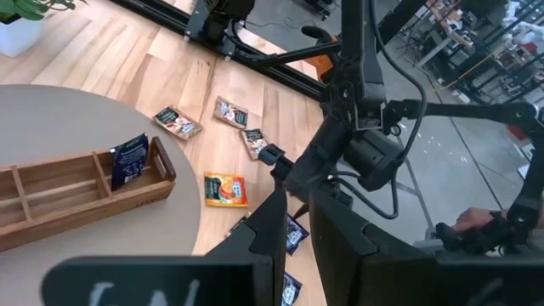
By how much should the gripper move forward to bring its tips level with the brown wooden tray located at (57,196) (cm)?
20.6
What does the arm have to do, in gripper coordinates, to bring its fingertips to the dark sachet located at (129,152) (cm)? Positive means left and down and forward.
+20.2, +6.4, +24.4
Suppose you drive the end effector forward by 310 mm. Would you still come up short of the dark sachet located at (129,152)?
no
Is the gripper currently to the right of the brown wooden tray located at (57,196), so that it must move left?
yes
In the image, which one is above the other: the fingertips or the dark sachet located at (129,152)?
the dark sachet located at (129,152)
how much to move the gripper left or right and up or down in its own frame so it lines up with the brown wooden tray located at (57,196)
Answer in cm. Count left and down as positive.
+28.3, +11.0
